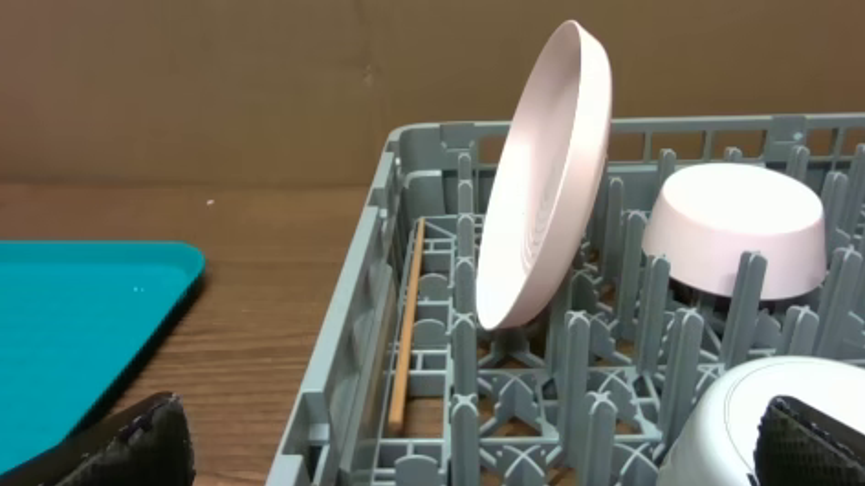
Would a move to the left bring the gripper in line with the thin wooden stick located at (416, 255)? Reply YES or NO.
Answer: YES
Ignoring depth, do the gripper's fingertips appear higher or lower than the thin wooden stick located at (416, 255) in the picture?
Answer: The gripper's fingertips are lower in the picture.
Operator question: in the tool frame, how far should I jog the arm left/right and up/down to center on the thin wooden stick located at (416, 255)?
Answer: You'd move 0.044m left and 0.151m down.
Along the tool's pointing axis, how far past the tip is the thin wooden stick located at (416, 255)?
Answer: The thin wooden stick located at (416, 255): 0.328m.
